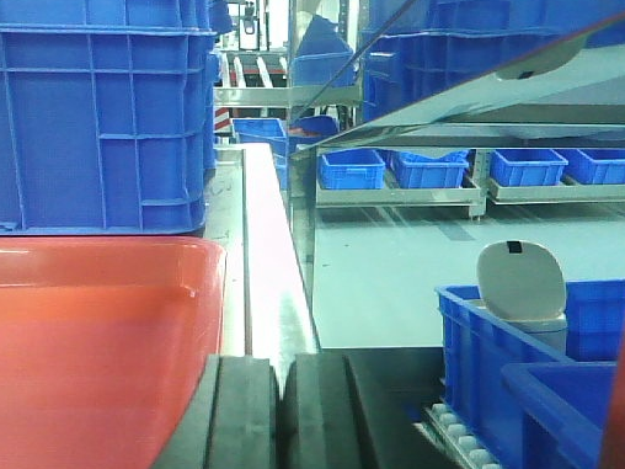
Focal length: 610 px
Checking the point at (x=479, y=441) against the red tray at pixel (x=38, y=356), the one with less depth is the red tray at pixel (x=38, y=356).
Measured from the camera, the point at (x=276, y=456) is 8.5 centimetres away.
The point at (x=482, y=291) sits 81.3 centimetres from the camera.
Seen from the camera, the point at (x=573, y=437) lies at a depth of 41.5 centimetres.
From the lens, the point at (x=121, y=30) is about 43.9 centimetres away.
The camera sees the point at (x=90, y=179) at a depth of 47.7 centimetres.
